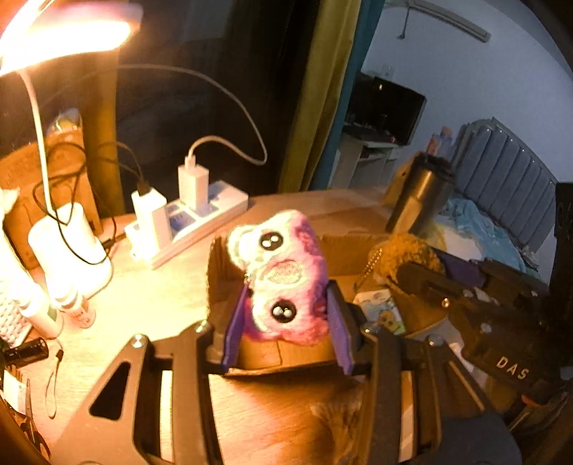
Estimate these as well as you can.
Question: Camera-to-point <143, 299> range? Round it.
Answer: Approximately 20 centimetres

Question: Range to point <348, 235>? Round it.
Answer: Approximately 24 centimetres

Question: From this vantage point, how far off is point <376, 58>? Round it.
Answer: Approximately 133 centimetres

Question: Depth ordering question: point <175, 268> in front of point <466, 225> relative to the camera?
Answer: Yes

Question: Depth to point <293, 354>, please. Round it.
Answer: Approximately 20 centimetres

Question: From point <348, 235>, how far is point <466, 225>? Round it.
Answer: Approximately 142 centimetres

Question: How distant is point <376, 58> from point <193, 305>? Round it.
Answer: Approximately 214 centimetres

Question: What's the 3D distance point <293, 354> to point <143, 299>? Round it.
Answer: Approximately 17 centimetres

